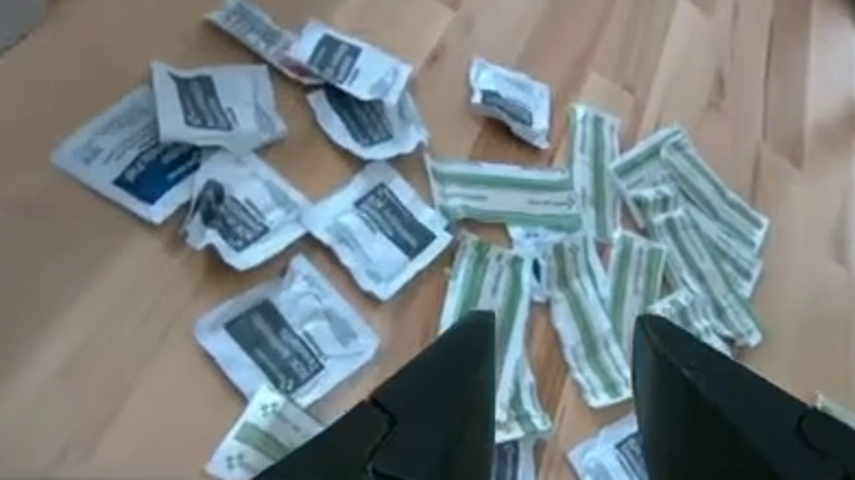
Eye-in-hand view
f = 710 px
In the direction the gripper is pointing, how far off is the white sachet at (288, 339)?
14 cm
How far does the white sachet at (288, 339) sit to either side of the jaws?
10 cm to the left
